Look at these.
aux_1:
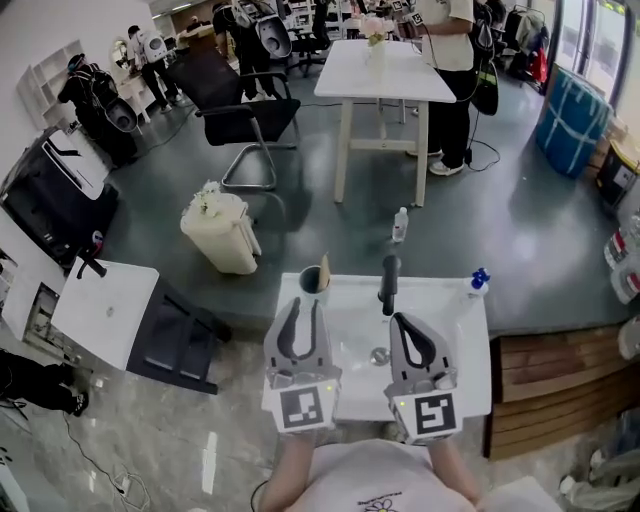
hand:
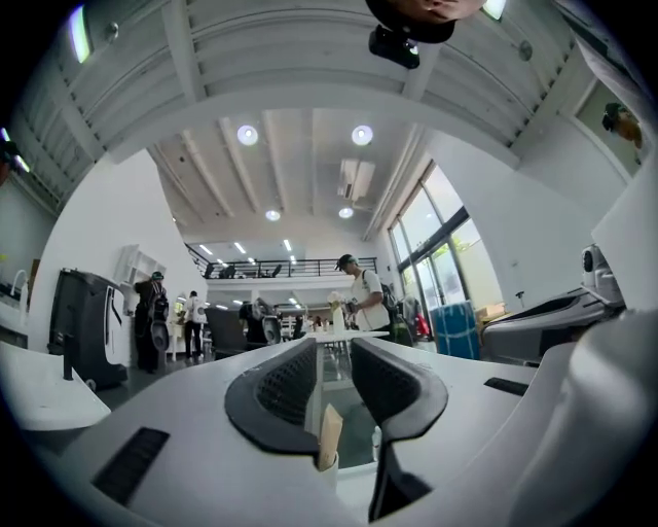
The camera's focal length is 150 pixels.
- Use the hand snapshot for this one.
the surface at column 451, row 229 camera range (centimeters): 274
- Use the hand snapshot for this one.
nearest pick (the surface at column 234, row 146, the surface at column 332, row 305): surface at column 332, row 305
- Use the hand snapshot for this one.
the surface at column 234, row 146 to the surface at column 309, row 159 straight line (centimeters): 228
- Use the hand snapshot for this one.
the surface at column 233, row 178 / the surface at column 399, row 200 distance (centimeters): 549
